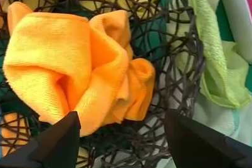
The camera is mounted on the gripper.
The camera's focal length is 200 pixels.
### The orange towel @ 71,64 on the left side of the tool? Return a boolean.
true

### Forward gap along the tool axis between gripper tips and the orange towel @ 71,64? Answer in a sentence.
The approach-axis offset between the TCP and the orange towel @ 71,64 is 0.099 m.

